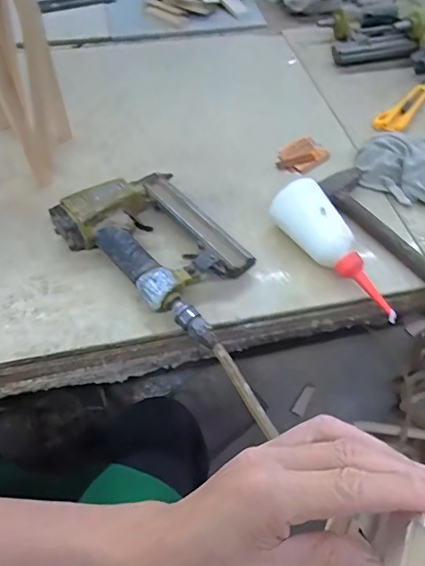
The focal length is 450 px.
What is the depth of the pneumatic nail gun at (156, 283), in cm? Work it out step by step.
Edges: (50, 215), (217, 340)
True size: about 22.9 cm
Size in pixels = sqrt((217 - 50)^2 + (340 - 215)^2) = 209 px
Distance = focal length * true size / size in pixels = 450 * 22.9 / 209 = 49.3 cm
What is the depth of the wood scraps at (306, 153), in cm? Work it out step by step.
Edges: (278, 169), (319, 145)
True size: about 6.6 cm
Size in pixels = sqrt((319 - 278)^2 + (169 - 145)^2) = 48 px
Distance = focal length * true size / size in pixels = 450 * 6.6 / 48 = 61.9 cm
